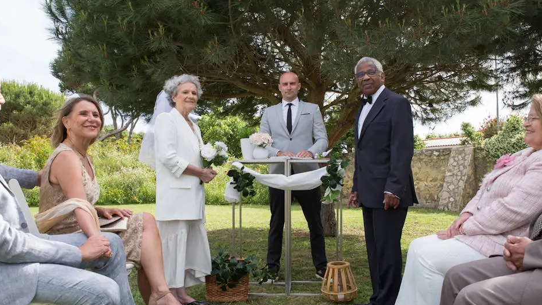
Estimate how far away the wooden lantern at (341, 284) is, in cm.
402.3
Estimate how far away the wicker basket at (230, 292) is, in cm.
415.2
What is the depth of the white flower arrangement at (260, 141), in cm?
432.0
